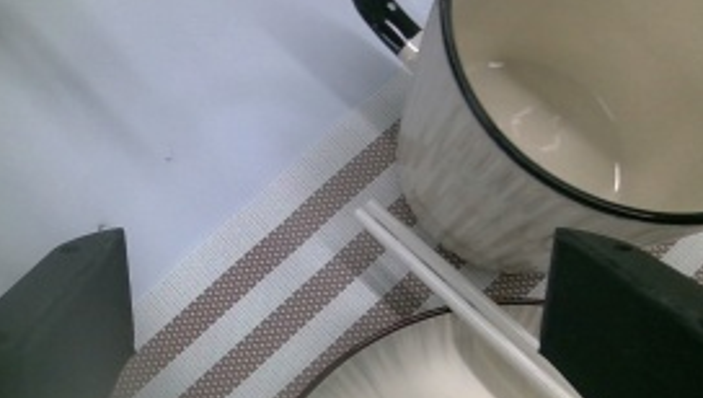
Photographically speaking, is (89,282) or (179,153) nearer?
(89,282)

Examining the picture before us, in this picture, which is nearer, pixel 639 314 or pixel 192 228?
pixel 639 314

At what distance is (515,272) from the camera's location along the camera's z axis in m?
0.20

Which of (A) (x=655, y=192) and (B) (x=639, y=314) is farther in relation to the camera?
(A) (x=655, y=192)

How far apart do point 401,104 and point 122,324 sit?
6.29 inches

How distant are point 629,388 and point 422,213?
0.387 feet

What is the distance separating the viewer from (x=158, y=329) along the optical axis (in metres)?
0.20

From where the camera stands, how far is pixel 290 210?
211 mm

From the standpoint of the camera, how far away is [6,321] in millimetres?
63

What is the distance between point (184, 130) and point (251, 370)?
97 mm

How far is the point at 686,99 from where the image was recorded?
181 millimetres

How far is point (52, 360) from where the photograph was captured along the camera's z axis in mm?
64

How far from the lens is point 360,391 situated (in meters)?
0.18

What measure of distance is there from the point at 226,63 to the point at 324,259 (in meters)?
0.09

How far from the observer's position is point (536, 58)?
0.739ft

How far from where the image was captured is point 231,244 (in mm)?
207

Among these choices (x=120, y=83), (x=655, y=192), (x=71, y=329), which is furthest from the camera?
(x=120, y=83)

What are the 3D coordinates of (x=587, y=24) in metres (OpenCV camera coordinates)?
(0.076, -0.057, 0.195)

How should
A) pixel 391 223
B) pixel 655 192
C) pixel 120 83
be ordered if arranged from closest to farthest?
pixel 391 223 → pixel 655 192 → pixel 120 83

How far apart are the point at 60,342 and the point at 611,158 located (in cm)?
20.5

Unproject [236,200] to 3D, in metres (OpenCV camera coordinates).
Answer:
(-0.044, 0.001, 0.212)

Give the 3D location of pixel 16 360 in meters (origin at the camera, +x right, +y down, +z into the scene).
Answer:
(-0.037, 0.018, 0.058)

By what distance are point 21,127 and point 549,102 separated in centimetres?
20.9
